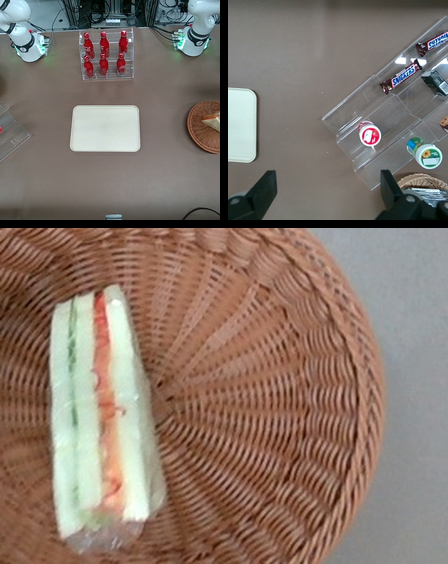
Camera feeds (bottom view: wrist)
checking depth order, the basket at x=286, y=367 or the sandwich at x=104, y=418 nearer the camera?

sandwich

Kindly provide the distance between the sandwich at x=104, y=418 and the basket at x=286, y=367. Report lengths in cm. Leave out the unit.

13.7

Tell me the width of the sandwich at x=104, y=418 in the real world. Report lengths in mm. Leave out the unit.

56

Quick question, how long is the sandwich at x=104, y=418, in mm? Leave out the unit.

152

